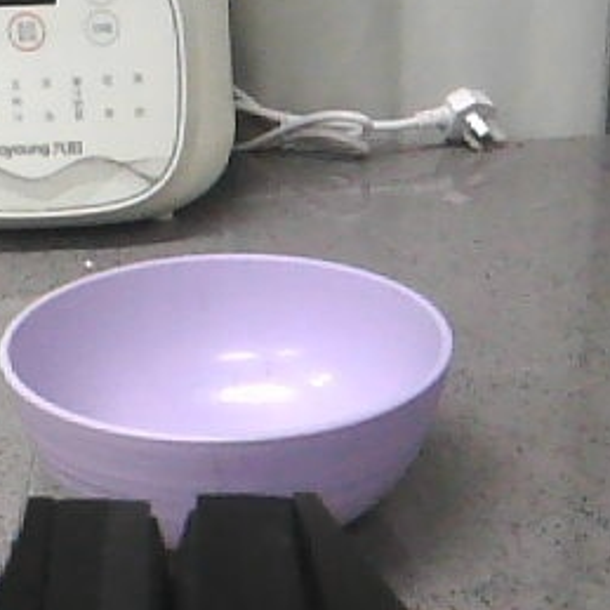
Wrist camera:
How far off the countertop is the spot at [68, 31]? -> It's 0.112 meters up.
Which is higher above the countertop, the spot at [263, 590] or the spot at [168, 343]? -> The spot at [263, 590] is higher.
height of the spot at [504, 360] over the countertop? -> Its height is 0.000 meters.
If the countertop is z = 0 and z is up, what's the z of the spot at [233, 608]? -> Its height is 0.139 meters.
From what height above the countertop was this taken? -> The camera is at 0.198 meters.
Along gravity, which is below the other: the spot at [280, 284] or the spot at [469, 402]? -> The spot at [469, 402] is lower.
